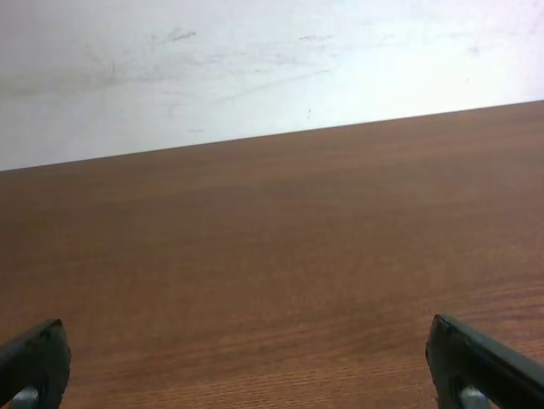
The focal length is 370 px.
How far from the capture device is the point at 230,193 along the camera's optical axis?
0.481 meters

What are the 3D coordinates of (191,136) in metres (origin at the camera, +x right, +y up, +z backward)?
(-0.136, 0.113, -0.612)

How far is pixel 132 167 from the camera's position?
0.566 m

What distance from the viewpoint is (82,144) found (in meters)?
0.590

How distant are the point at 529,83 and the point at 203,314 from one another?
0.673m

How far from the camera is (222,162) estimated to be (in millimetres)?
558

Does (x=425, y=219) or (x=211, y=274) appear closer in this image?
(x=211, y=274)

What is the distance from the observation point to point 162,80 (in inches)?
21.98

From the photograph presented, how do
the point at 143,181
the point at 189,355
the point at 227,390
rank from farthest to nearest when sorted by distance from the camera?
the point at 143,181 > the point at 189,355 > the point at 227,390

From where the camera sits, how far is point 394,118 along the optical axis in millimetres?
649

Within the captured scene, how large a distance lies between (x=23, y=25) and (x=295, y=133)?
1.405ft

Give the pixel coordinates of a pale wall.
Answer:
[228, 67]

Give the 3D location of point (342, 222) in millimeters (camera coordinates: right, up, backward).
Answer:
(78, -20, -416)

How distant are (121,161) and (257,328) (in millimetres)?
407

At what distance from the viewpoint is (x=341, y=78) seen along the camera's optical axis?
59.9 centimetres

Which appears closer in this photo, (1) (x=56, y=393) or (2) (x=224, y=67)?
(1) (x=56, y=393)

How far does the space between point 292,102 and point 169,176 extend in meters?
0.234

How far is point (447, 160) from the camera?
51.6 cm
